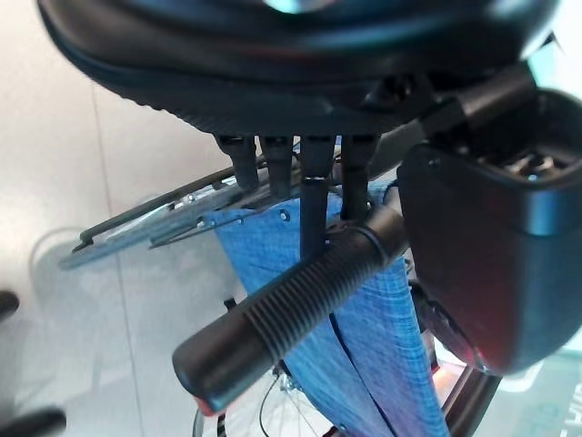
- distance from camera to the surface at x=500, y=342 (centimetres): 6.4
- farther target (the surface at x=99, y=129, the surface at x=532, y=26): surface at x=99, y=129
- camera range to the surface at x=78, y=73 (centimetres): 66.0
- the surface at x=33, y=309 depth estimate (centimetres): 58.5
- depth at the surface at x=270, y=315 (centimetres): 9.7
